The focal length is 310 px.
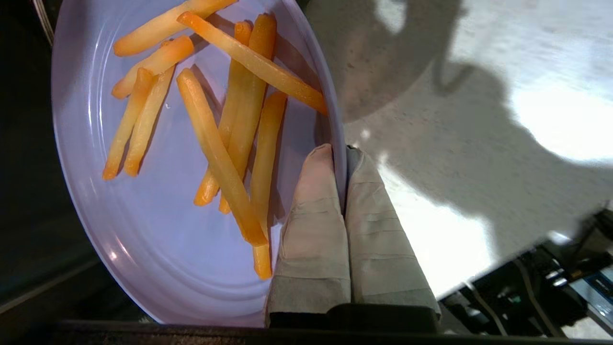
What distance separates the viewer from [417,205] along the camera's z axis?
9.26 inches

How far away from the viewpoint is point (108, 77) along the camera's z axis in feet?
0.649

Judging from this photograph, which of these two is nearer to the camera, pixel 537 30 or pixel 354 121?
pixel 537 30

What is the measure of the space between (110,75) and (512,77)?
0.249 m

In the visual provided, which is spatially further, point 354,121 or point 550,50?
point 354,121

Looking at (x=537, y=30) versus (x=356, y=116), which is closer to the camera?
(x=537, y=30)

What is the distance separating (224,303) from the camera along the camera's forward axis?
18.5 cm

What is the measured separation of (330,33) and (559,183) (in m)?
0.179

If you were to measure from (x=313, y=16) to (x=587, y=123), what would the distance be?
18.6 cm

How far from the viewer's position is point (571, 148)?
18.0 centimetres

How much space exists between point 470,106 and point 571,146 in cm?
6.1

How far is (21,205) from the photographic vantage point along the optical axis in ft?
0.854

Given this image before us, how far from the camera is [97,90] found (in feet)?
0.658

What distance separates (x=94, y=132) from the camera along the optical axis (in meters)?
0.205

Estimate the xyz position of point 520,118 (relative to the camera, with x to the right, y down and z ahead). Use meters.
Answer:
(0.131, -0.035, 0.186)

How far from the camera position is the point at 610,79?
16.2cm

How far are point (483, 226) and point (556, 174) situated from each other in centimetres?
5.6

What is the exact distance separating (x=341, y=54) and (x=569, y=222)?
18.7 centimetres

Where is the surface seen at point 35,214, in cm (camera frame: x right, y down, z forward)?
(-23.3, 3.4, 26.4)

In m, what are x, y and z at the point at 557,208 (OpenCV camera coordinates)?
(0.160, 0.022, 0.193)

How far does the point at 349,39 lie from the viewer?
218 millimetres
